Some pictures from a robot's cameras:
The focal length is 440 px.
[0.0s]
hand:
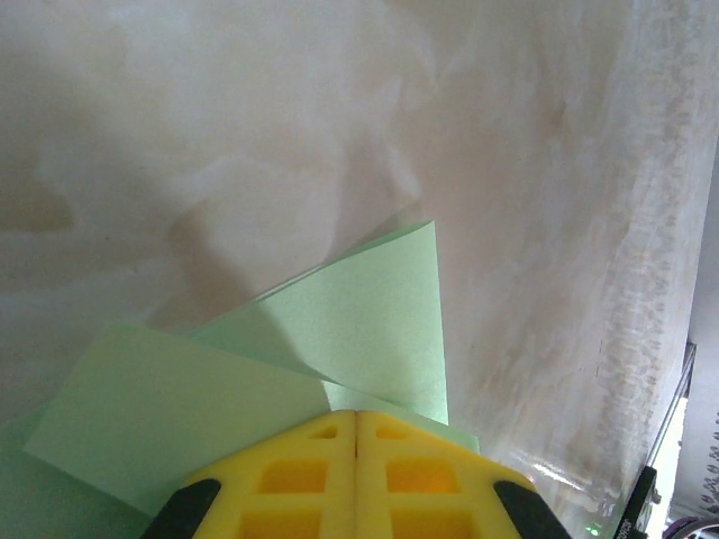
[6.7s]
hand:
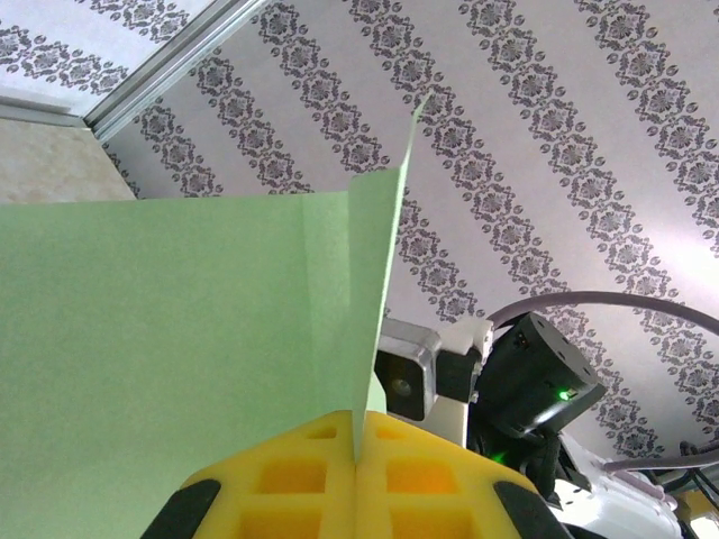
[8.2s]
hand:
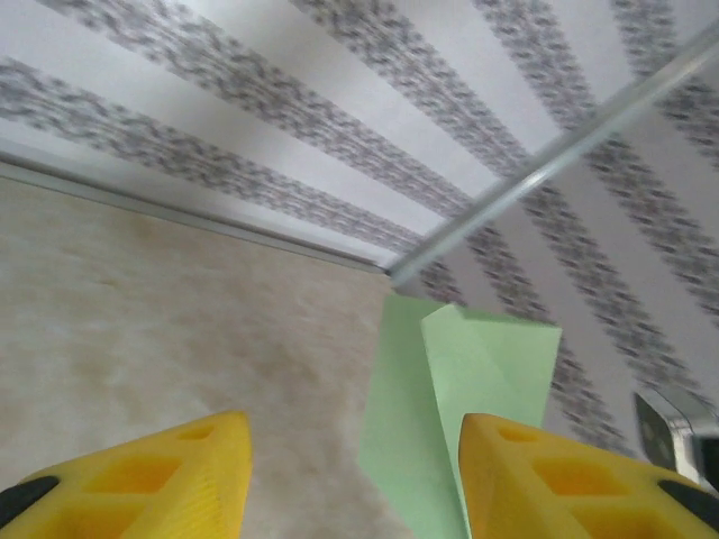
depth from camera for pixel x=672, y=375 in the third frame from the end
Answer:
46.0 cm
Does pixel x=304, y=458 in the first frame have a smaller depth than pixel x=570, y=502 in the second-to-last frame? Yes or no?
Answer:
yes
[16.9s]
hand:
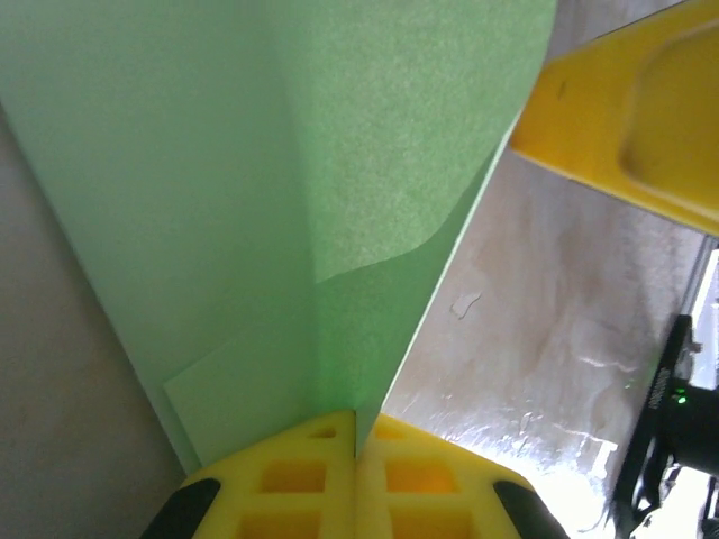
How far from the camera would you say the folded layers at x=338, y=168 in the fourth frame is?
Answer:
8.4 cm
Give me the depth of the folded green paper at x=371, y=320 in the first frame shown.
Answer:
9.7 cm
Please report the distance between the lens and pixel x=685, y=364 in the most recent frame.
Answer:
38.7 cm
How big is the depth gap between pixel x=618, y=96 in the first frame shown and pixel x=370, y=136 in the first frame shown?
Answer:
10.3 cm
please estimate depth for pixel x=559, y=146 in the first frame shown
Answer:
15.3 cm
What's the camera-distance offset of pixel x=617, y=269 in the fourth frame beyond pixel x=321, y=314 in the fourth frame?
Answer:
15.9 cm
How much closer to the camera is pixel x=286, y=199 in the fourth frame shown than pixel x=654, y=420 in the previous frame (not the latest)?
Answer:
15.3 cm
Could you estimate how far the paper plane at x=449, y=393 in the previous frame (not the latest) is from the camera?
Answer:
22.0 cm
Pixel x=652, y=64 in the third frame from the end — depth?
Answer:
62.0 cm
